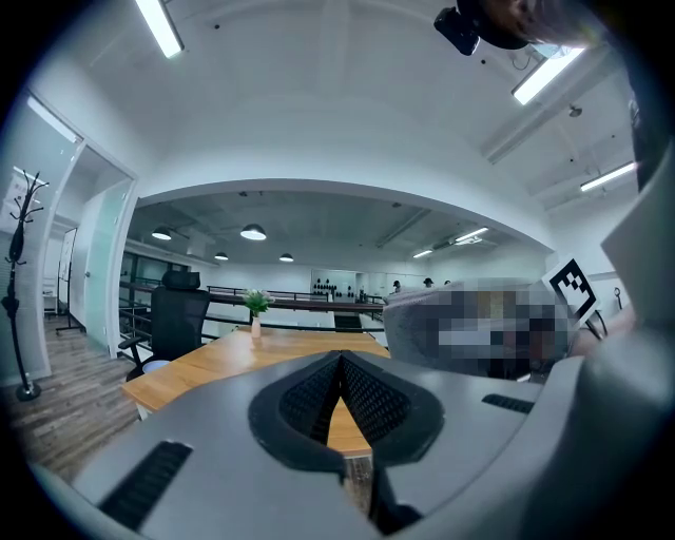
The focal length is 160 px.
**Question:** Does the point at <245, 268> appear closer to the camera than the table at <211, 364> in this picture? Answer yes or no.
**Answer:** No.

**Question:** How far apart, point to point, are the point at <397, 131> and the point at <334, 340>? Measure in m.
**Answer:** About 2.46m.

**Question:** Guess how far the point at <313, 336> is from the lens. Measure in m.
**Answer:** About 1.06m.

